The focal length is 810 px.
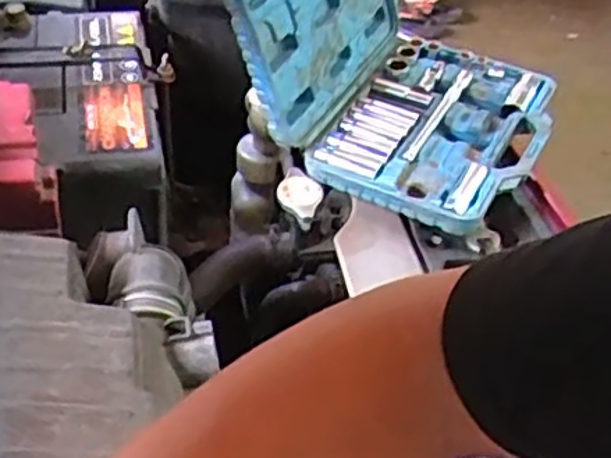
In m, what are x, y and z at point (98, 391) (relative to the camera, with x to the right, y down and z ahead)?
(-0.126, 0.099, 0.492)

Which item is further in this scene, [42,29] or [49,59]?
[42,29]

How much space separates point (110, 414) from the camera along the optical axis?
48.5 cm

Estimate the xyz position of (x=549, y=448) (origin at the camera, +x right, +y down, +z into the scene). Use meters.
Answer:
(0.091, 0.082, 0.312)

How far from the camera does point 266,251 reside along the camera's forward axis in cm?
79.7

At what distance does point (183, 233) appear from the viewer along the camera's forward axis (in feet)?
3.273

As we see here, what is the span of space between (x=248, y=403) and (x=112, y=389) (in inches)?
8.16

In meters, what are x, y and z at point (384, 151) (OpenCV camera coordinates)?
(0.078, -0.077, 0.802)

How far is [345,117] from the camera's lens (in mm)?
813

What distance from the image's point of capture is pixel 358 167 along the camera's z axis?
0.782m

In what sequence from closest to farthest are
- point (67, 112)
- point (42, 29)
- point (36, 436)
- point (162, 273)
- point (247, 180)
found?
point (36, 436) → point (162, 273) → point (67, 112) → point (42, 29) → point (247, 180)

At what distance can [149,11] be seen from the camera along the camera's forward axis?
0.950m

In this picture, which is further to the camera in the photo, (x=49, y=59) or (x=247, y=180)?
(x=247, y=180)

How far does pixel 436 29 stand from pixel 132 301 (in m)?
2.157

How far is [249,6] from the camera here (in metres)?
0.694

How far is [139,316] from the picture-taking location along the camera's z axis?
0.561 m

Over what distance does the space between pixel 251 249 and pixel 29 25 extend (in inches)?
12.36

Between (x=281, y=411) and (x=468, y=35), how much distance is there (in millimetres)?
2567

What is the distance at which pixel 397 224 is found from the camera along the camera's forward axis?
751 millimetres

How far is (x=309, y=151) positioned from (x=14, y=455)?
0.422 m

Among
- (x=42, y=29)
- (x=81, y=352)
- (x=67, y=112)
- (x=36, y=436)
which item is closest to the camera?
(x=36, y=436)

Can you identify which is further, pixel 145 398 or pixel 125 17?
pixel 125 17

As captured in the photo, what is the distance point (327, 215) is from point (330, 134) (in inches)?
3.88
